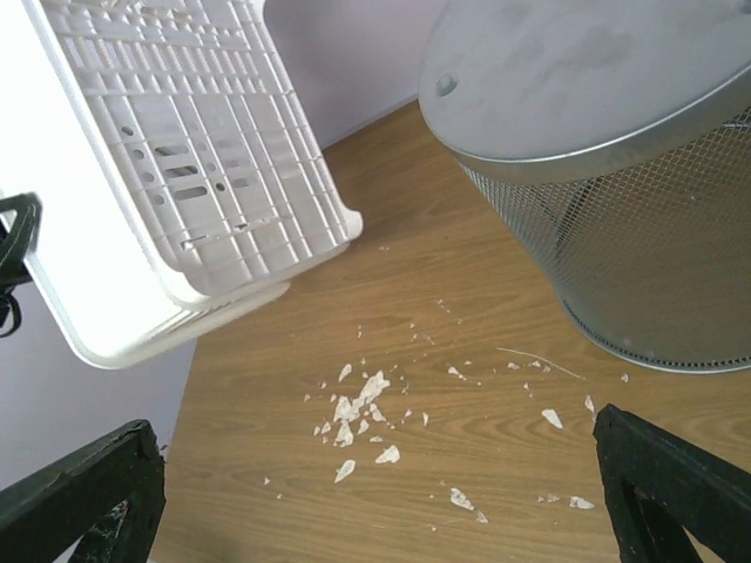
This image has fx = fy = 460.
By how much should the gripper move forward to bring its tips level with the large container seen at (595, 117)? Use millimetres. 113 millimetres
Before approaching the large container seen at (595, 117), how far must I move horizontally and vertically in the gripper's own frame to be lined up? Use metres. right: 0.083 metres, up: 0.052 metres
